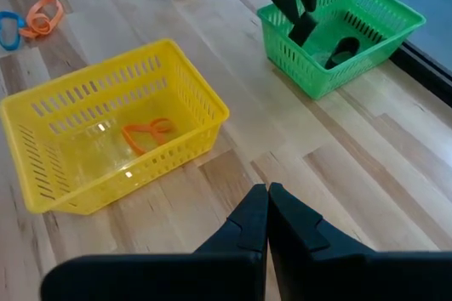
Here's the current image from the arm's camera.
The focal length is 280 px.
To fit around the yellow basket at (80, 166), the fingers should spread 15 cm.
The direct distance between the yellow basket at (80, 166) and the green basket at (369, 17) works out to 36 cm.
The green basket at (369, 17) is at a depth of 34 cm.
